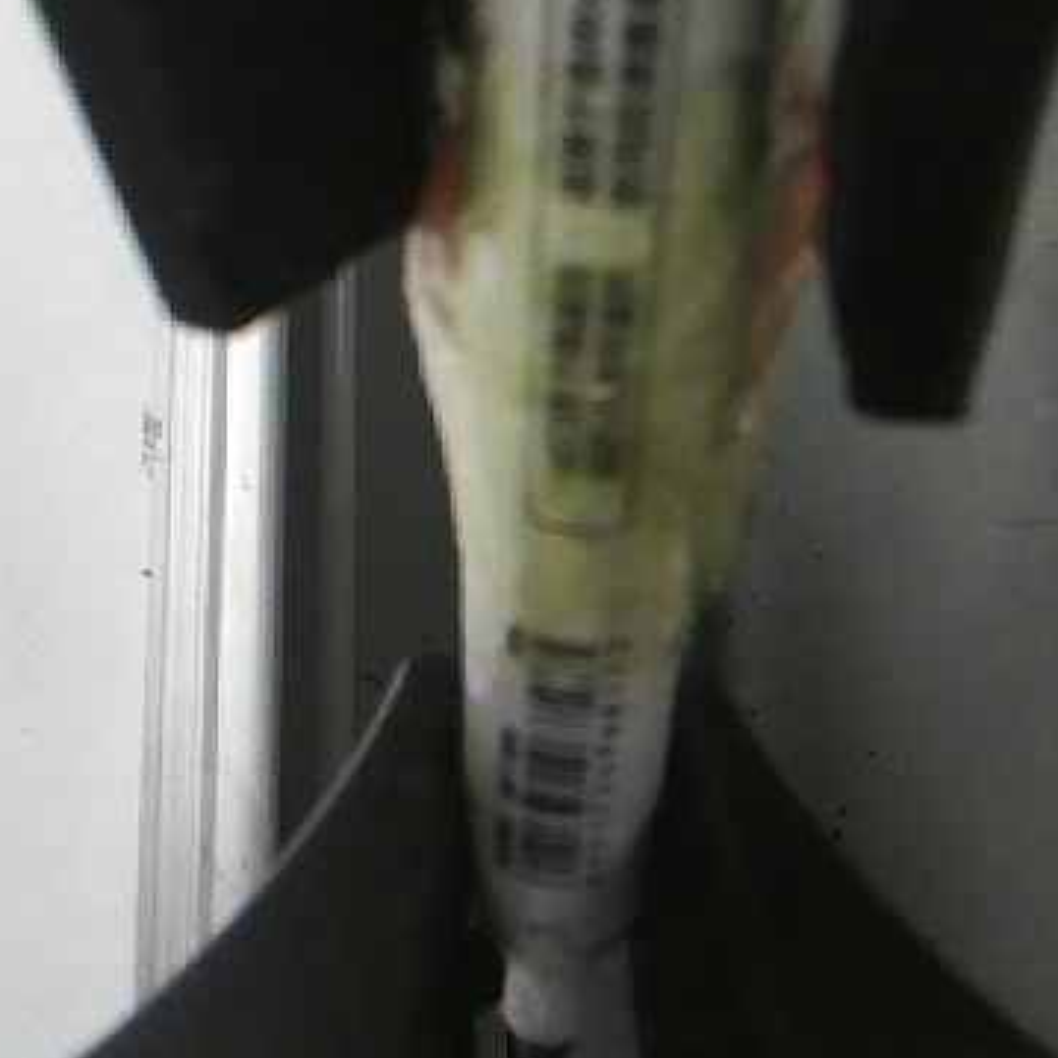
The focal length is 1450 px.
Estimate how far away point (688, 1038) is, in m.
0.09
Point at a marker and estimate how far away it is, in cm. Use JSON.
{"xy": [599, 290], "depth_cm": 6.5}
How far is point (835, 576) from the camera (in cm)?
86.1
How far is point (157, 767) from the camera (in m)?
0.23
